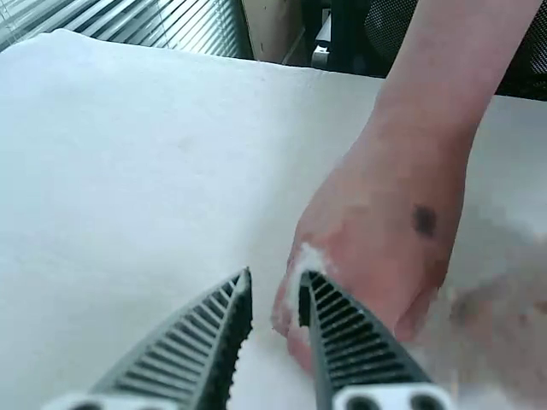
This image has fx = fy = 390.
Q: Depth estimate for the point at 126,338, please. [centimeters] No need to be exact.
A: 25cm, roughly.
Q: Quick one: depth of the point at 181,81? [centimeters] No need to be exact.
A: Roughly 44cm.
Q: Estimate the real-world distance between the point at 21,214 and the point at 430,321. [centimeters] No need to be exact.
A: ~33cm
